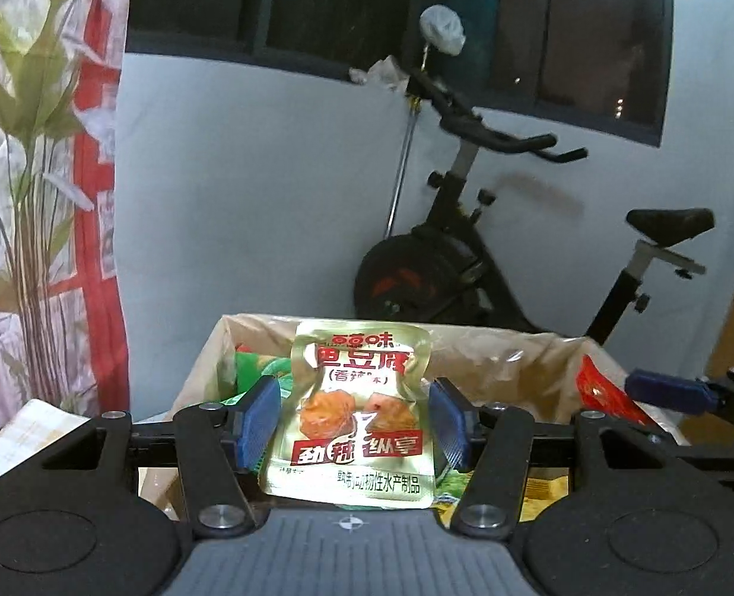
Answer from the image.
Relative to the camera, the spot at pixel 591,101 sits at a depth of 1.24 meters.
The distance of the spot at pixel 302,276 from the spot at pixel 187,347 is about 0.44 meters.
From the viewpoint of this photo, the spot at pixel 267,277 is 1.32 meters away.
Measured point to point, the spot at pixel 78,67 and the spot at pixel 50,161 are 0.14 meters apart.
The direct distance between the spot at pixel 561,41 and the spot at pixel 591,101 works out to 0.26 meters.
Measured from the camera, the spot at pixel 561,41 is 1.27 meters away.
